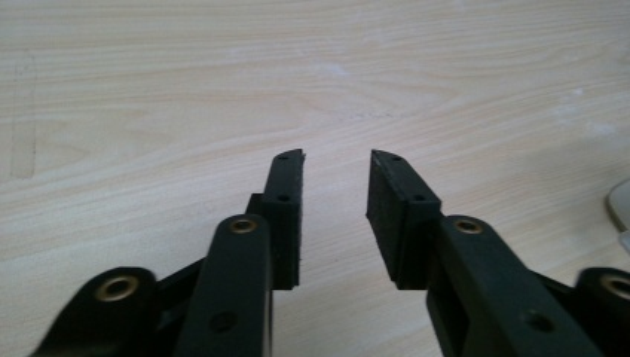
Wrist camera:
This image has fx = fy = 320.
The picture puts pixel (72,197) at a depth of 15.0 cm.
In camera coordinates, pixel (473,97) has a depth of 24.0 cm.
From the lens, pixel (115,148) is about 16.7 cm away.
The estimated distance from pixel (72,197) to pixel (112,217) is 2.2 cm.
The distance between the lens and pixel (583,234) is 19.5 cm.
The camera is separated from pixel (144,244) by 14.5 cm.
